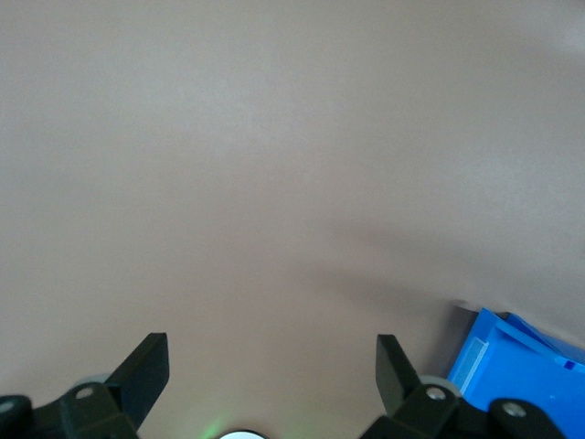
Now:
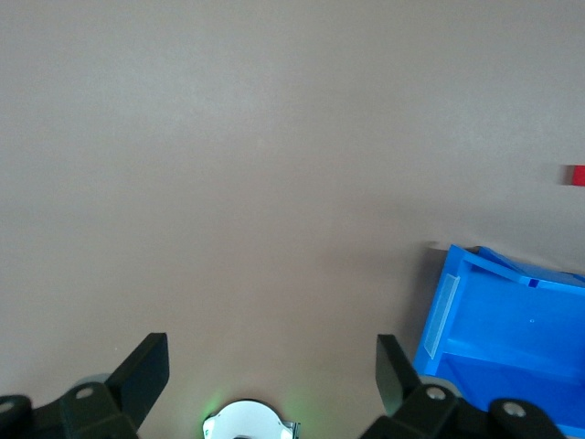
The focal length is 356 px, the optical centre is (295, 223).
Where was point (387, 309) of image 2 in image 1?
hidden
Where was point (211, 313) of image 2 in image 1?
[227, 337]
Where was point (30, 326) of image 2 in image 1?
[42, 322]
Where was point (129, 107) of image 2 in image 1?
[182, 122]
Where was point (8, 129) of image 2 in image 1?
[61, 126]
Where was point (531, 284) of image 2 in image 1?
[567, 366]
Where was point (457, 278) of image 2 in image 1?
[486, 344]
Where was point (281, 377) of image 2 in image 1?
[287, 414]
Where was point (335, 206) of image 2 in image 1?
[370, 250]
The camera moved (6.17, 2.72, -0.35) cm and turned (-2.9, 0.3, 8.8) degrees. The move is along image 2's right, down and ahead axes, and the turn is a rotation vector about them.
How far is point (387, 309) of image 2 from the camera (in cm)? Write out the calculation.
Same point in image 1: hidden, so can't triangulate
Depth by eye ≈ 67.1 cm
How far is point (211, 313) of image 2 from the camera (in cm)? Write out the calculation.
Same point in image 1: (227, 337)
Lens distortion: small
Corrected for the turn = (227, 337) rotated by (2.9, -0.3, -8.8) degrees = (243, 327)
Parallax in x = 243 - 211 = 32 px
Pixels from centre = 243 - 295 = -52 px
Depth = (focal length · move right - pixels from centre · move ahead) / parallax = (356 · 6.17 - (-52) · (-0.35)) / 32 = (2196.52 - 18.2) / 32 = 2178.32 / 32 = 68.1 cm
